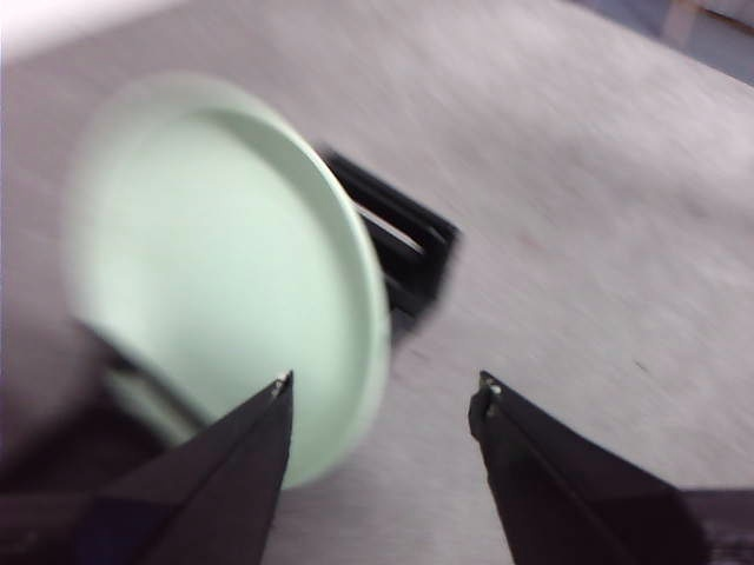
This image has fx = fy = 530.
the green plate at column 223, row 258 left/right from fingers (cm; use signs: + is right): -9.0
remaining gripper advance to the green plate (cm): 16.8
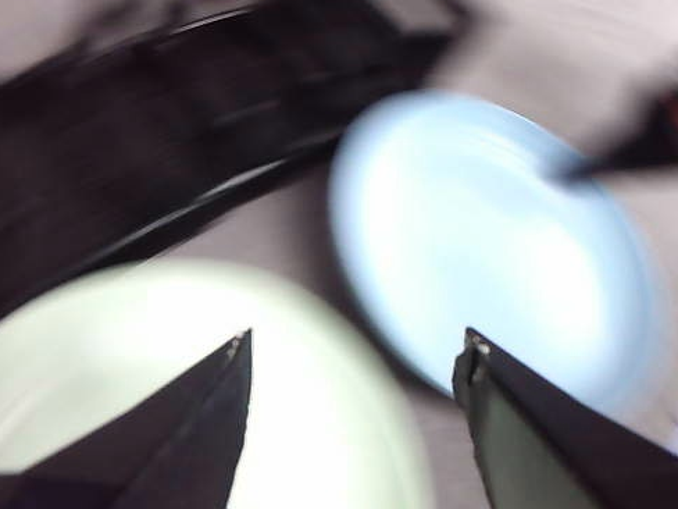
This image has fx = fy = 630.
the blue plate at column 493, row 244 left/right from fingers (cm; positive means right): 8.5
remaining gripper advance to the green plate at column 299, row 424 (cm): 12.2
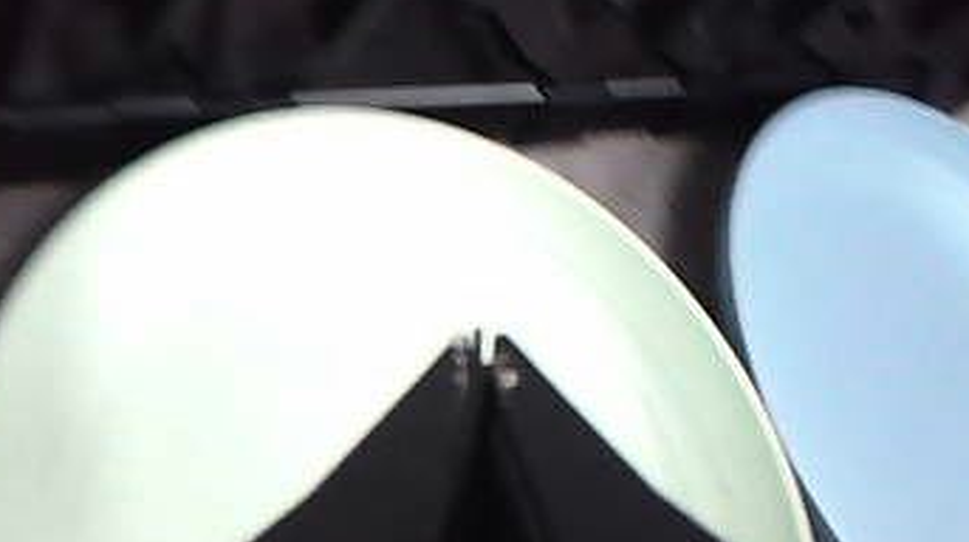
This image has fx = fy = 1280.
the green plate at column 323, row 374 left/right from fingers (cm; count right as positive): -3.8
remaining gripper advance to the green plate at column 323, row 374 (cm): 15.2
